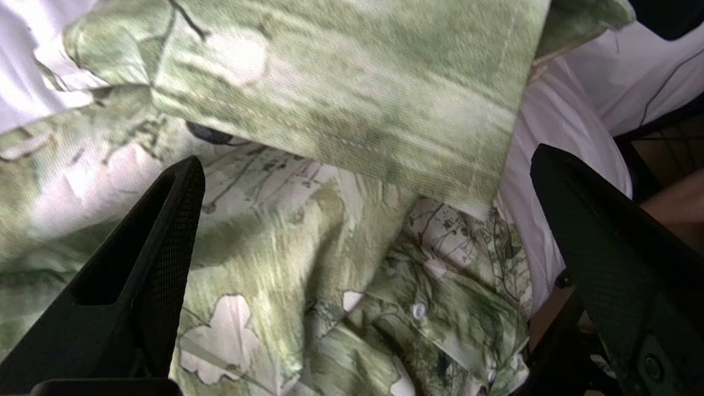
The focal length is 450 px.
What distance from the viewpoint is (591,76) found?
3.434 ft

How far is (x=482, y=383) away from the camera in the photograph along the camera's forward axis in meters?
0.382

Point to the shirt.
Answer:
(335,88)

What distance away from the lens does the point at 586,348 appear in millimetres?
440

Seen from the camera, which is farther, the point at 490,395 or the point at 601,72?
the point at 601,72

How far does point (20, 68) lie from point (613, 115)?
1.159 metres

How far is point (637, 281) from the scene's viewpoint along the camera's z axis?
3.87 inches

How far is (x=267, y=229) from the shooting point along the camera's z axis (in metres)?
0.231

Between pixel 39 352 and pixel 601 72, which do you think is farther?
pixel 601 72

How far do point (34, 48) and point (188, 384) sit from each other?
0.228m

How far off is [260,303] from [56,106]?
177 mm

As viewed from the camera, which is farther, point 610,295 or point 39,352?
point 610,295

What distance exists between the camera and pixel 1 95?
256 mm

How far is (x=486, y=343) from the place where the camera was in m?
0.380

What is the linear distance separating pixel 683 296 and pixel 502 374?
14.06 inches

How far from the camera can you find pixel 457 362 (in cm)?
36.0

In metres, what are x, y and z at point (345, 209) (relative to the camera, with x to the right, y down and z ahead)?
(-0.004, 0.006, 0.220)

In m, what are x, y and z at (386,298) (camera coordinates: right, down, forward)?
(0.023, 0.070, 0.317)
